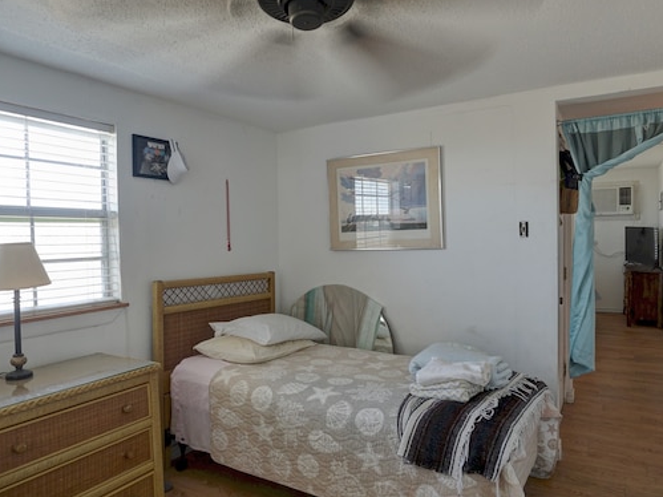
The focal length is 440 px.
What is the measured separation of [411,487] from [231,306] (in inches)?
75.1

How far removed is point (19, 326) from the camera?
209 cm

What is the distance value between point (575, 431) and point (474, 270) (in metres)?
1.41

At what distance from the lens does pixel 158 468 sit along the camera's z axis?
2275mm

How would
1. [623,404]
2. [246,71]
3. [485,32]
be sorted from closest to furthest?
[485,32] < [246,71] < [623,404]

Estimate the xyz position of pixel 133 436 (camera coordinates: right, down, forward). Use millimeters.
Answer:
(-956, 913, 2179)

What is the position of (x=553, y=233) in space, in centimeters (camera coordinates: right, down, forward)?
(143, -10, 272)

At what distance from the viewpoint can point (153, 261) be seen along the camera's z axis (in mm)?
2901

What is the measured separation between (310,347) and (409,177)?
144cm

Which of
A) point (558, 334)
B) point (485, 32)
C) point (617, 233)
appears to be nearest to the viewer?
point (485, 32)

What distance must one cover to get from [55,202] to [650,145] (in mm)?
3437

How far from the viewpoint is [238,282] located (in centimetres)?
343

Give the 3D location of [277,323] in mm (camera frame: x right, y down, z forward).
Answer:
(-369, 518, 3034)

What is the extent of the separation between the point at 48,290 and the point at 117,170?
30.8 inches

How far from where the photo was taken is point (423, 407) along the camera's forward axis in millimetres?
1985

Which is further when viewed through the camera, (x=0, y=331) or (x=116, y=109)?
(x=116, y=109)

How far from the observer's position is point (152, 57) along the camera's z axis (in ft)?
7.37

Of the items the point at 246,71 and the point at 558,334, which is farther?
the point at 558,334

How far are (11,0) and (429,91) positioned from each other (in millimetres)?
2096

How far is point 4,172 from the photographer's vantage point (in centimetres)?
229

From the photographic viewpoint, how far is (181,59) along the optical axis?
2.25m

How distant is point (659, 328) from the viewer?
596 centimetres
